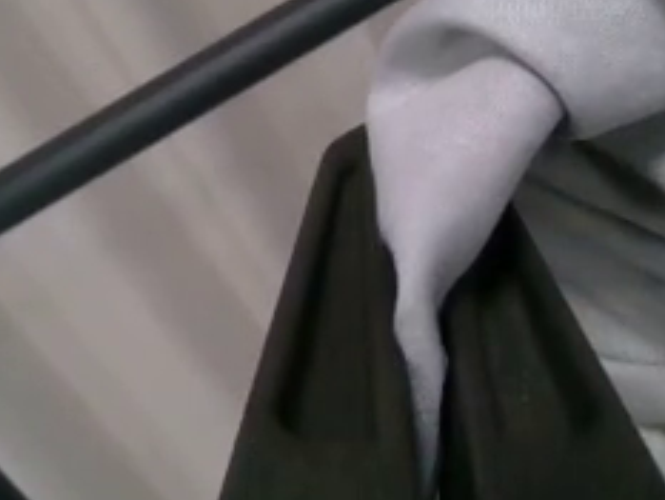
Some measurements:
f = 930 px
<question>If I'm looking through this camera, how far away is point (275,181) in cm? Answer in JSON.</question>
<answer>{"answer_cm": 111.1}</answer>
<question>From the camera, how far is point (258,124) in cm? Answer in JSON.</question>
<answer>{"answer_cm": 107.2}</answer>
<question>Depth estimate for point (55,430), please. (Unit: cm) Answer in JSON.</question>
<answer>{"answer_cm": 118.0}</answer>
<question>Say the depth of point (89,298). (Unit: cm) Answer in JSON.</question>
<answer>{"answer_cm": 111.6}</answer>
<question>Is point (212,315) at less than 70 centimetres from the camera? Answer in JSON.</question>
<answer>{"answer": false}</answer>
<question>Estimate how far from the lens point (41,107) is. (Unit: cm) Answer in JSON.</question>
<answer>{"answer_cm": 99.5}</answer>
<question>What's the camera depth reading for point (215,367) in cm? Answer in JSON.</question>
<answer>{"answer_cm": 120.4}</answer>
